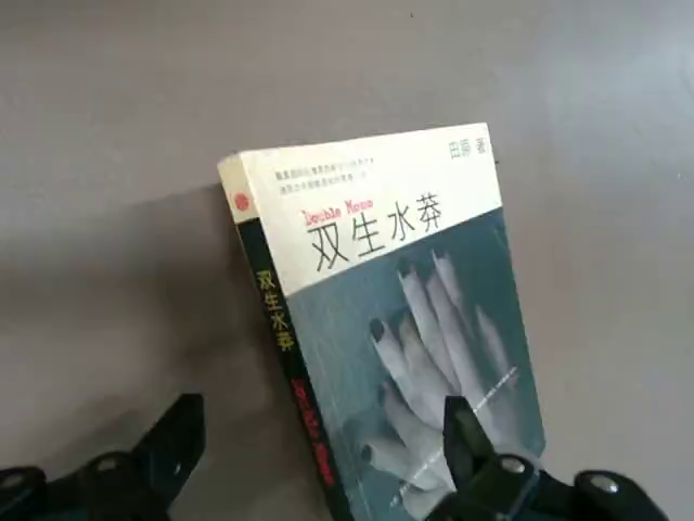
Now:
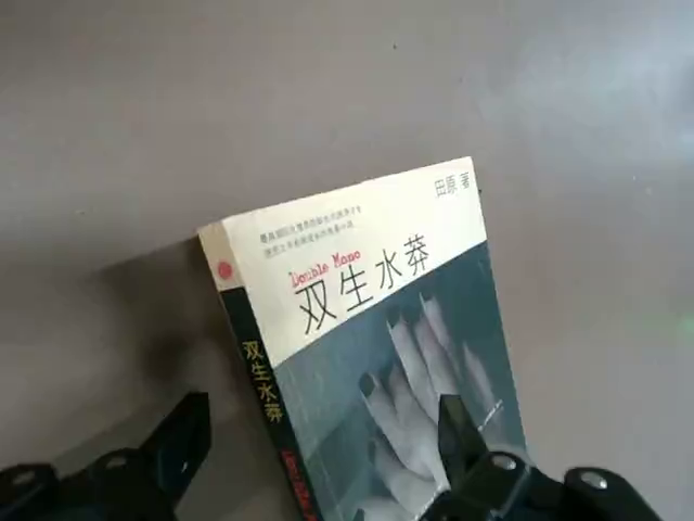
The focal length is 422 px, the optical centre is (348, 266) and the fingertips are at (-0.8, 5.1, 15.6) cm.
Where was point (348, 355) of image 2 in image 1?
[359, 297]
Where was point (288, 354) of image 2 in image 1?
[300, 286]
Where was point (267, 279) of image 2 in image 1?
[281, 214]
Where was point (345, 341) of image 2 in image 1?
[356, 283]
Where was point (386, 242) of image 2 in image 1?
[399, 195]
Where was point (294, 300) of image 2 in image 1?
[307, 237]
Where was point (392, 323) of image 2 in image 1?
[403, 274]
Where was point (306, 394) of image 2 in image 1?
[316, 326]
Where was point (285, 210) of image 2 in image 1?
[300, 152]
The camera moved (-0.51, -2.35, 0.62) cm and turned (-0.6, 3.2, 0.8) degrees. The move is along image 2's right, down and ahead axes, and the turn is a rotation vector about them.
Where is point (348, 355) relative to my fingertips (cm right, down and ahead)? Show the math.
Match in image 1: (359, 297)
Lens distortion: small
Corrected for the turn = (359, 297) rotated by (0.6, -3.2, -0.8) degrees = (336, 293)
Shift in y = 293 − 355 = -62 px
Pixels from centre = 293 − 266 = 27 px
Depth = (focal length × move down − pixels from centre × move ahead) / shift = (422 × (-2.35) − 27 × 0.62) / (-62) = (-991.7 − 16.74) / (-62) = -1008.44 / (-62) = 16.3 cm
Right of the camera = (x − centre x) × depth / focal length = (348 − 348) × 16.3 / 422 = 0.0 cm
Down from the camera = (y − centre y) × depth / focal length = (355 − 266) × 16.3 / 422 = 3.4 cm
From the fingertips = (right, down, depth) − fingertips = (0.0, 3.4, 16.3) − (-0.8, 5.1, 15.6) = (0.8, -1.7, 0.7) cm
Would closing now pinch that exact spot? maybe
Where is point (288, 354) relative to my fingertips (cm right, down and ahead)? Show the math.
Match in image 1: (300, 286)
Lens distortion: small
Corrected for the turn = (300, 286) rotated by (0.6, -3.2, -0.8) degrees = (276, 283)
Shift in y = 283 − 354 = -71 px
Pixels from centre = 283 − 266 = 17 px
Depth = (focal length × move down − pixels from centre × move ahead) / shift = (422 × (-2.35) − 17 × 0.62) / (-71) = (-991.7 − 10.54) / (-71) = -1002.24 / (-71) = 14.1 cm
Right of the camera = (x − centre x) × depth / focal length = (288 − 348) × 14.1 / 422 = -2.0 cm
Down from the camera = (y − centre y) × depth / focal length = (354 − 266) × 14.1 / 422 = 2.9 cm
From the fingertips = (right, down, depth) − fingertips = (-2.0, 2.9, 14.1) − (-0.8, 5.1, 15.6) = (-1.2, -2.2, -1.5) cm
Would closing now pinch that exact spot? no
